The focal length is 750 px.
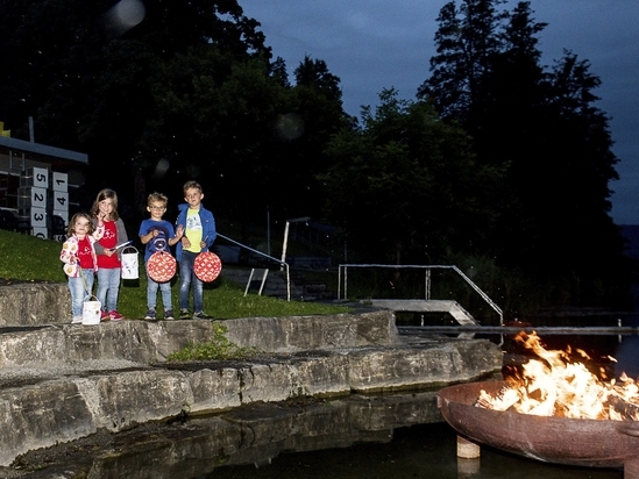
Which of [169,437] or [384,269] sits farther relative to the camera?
[384,269]

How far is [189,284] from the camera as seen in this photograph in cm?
1066

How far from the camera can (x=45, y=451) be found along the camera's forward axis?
6390 millimetres

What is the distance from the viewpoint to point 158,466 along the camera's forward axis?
6492mm

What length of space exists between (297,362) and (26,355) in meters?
3.61

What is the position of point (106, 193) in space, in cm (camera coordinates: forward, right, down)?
(950, -275, -59)

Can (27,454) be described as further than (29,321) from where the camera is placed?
No

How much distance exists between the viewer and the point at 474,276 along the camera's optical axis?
25463mm

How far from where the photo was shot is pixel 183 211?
1031 cm

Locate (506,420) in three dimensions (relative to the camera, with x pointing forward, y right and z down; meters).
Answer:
(5.75, 1.43, 1.39)

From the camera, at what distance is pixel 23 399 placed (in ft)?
21.0

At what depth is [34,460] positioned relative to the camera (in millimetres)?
6100

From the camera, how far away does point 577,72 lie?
53051mm

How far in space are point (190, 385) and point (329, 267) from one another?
15.6m

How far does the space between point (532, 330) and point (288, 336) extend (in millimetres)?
10784

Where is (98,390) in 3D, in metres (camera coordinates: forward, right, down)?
(7.35, -2.24, 1.53)

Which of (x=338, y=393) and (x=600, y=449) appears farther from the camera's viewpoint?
(x=338, y=393)

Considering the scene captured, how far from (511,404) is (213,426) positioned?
10.7ft

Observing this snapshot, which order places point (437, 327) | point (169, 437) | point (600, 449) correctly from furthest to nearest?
point (437, 327) > point (169, 437) > point (600, 449)

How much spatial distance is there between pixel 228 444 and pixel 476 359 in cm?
615

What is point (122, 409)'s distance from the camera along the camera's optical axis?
7.57m

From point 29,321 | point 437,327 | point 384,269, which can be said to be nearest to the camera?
point 29,321

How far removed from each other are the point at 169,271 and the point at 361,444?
11.7ft
